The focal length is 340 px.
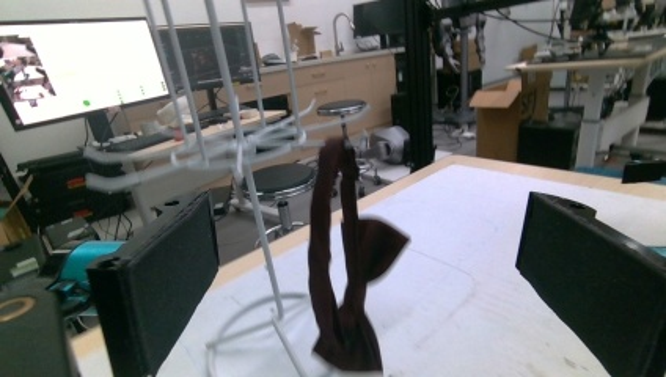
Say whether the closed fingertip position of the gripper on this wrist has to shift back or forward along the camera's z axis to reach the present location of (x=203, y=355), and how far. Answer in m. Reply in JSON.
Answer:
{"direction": "forward", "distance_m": 0.222}

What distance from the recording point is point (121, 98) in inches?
58.24

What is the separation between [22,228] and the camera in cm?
204.8

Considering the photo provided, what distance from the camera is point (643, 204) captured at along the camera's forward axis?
0.491 meters

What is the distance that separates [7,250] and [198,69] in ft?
3.717

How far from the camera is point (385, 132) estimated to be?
2.610 meters

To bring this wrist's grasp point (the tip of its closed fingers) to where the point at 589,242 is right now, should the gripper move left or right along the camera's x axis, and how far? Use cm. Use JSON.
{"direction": "right", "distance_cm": 4.5}

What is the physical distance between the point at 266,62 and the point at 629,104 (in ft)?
8.425

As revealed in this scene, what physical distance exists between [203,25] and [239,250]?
1.205 meters

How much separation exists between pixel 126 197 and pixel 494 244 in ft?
8.686

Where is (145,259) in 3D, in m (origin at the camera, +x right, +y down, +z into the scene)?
(-0.034, 0.013, 0.062)

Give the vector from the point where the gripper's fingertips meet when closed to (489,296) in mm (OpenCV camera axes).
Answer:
(156, 107, 248)

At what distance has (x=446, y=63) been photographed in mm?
3578

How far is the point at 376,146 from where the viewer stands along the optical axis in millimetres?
2578

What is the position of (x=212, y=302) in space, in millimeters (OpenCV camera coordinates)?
(-145, 138, 411)

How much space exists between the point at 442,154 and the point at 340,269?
2.579 meters

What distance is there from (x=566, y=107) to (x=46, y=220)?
178.56 inches

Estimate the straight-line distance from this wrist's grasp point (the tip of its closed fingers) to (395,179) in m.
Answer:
2.237

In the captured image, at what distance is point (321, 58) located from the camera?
3.049 metres

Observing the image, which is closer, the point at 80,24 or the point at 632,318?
the point at 632,318

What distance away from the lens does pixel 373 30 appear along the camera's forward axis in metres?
3.528

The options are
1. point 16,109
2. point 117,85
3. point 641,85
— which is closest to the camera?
point 16,109

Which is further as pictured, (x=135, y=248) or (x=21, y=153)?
(x=21, y=153)

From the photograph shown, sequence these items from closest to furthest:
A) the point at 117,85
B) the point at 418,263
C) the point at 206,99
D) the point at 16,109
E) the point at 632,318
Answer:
the point at 632,318
the point at 418,263
the point at 16,109
the point at 117,85
the point at 206,99

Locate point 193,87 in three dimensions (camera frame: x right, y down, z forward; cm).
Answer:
(-73.8, -53.7, 179.9)

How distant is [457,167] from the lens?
28.13 inches

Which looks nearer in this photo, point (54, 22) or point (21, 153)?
point (54, 22)
